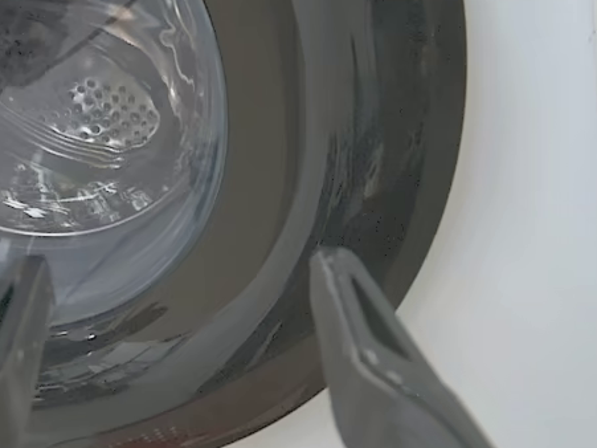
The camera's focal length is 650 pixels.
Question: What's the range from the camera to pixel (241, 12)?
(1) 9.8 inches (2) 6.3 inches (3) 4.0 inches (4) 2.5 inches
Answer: (1)

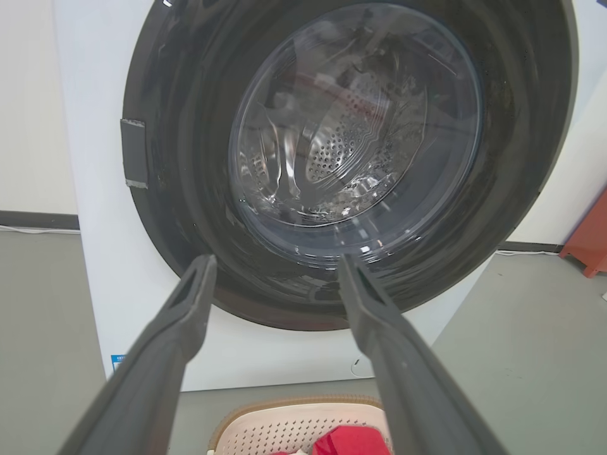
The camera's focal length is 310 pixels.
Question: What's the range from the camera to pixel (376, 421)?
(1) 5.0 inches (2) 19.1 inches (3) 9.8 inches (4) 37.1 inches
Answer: (2)

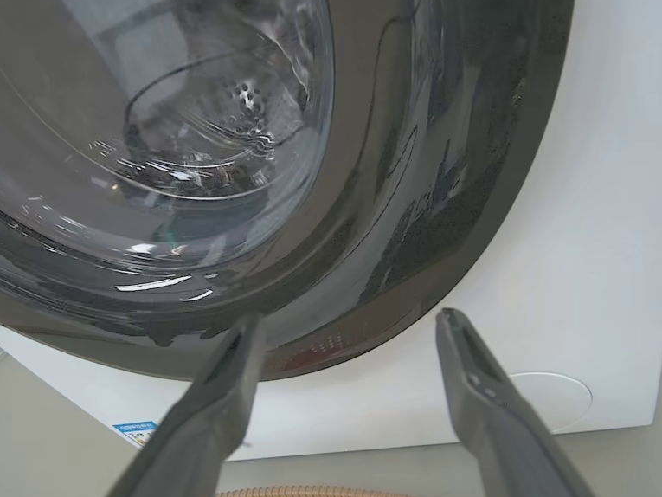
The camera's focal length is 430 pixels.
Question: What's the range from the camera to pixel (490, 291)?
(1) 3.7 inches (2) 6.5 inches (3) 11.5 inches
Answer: (3)

